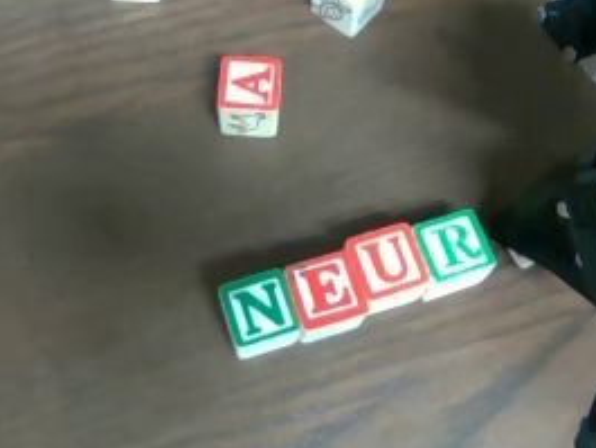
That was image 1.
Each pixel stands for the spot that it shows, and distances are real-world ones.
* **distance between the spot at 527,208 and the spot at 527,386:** 8.2 centimetres
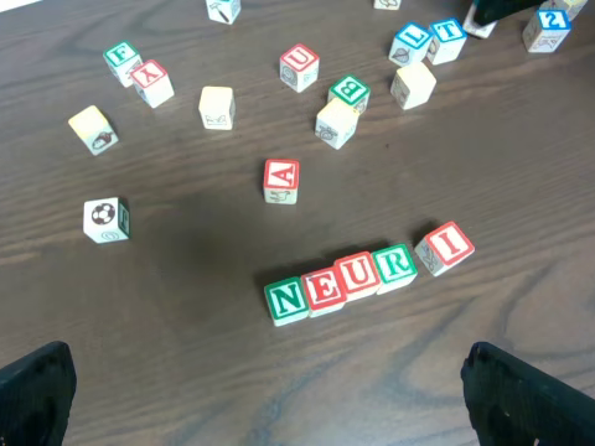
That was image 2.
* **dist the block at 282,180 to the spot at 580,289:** 27.1 centimetres
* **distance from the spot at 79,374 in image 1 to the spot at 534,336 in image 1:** 21.0 centimetres
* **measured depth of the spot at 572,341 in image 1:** 35.3 centimetres
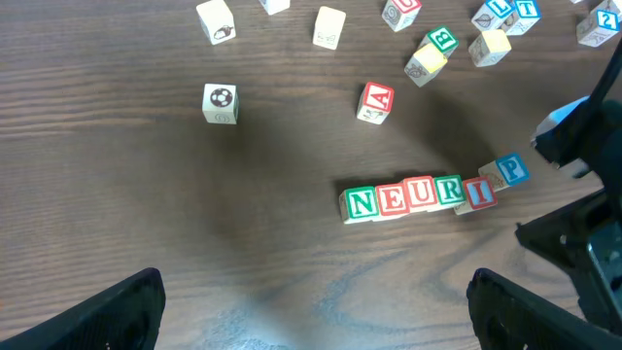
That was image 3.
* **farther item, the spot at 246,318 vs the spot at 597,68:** the spot at 597,68
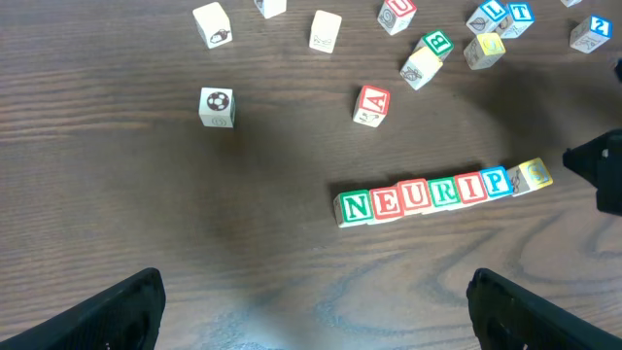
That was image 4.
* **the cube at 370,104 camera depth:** 33.0 centimetres
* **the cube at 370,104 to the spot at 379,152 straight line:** 5.3 centimetres
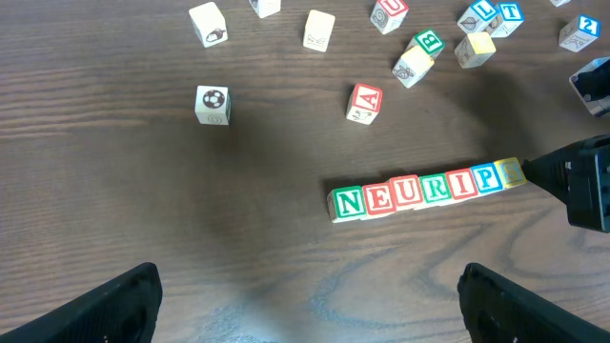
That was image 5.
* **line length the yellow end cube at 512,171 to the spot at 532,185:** 5.9 centimetres
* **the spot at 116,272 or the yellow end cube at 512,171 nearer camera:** the spot at 116,272
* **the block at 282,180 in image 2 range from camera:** 35.6 centimetres
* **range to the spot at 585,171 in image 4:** 29.8 centimetres
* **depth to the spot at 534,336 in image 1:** 35.3 centimetres
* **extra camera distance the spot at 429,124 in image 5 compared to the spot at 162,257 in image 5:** 7.7 centimetres
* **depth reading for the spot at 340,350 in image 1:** 34.5 centimetres
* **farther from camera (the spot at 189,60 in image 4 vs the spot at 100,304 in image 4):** the spot at 189,60 in image 4
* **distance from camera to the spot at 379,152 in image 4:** 34.8 centimetres
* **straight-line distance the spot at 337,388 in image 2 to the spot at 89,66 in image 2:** 42.9 centimetres
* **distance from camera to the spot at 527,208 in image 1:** 32.3 centimetres
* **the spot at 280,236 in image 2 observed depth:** 36.8 centimetres
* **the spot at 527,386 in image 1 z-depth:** 34.6 centimetres
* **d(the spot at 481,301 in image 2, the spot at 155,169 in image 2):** 32.2 centimetres
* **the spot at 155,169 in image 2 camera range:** 39.1 centimetres
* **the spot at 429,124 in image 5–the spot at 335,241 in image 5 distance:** 18.0 centimetres
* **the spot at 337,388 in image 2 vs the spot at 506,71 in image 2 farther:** the spot at 506,71 in image 2
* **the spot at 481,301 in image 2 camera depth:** 35.1 centimetres
